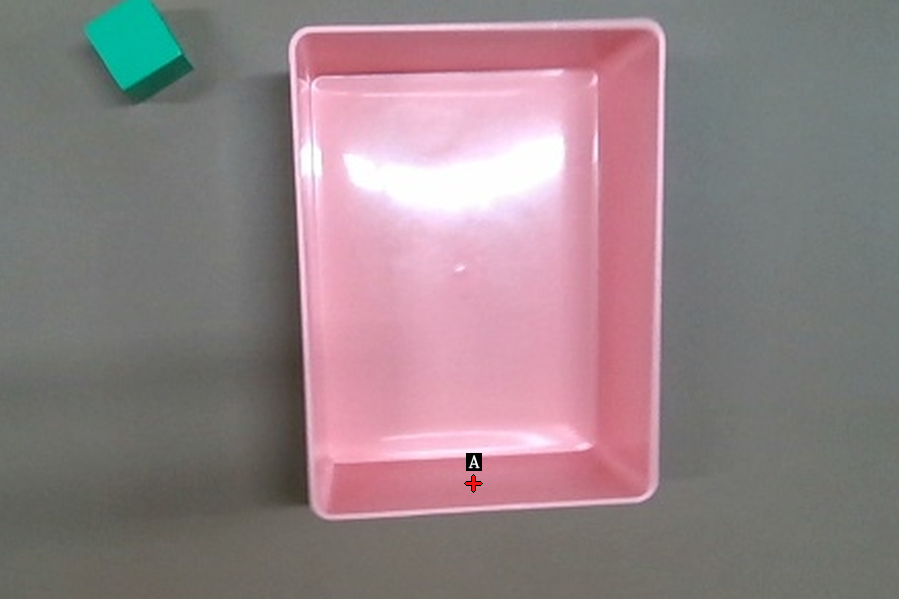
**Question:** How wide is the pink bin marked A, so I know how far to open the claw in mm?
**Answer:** 255 mm.

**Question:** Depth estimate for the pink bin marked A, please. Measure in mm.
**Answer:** 592 mm.

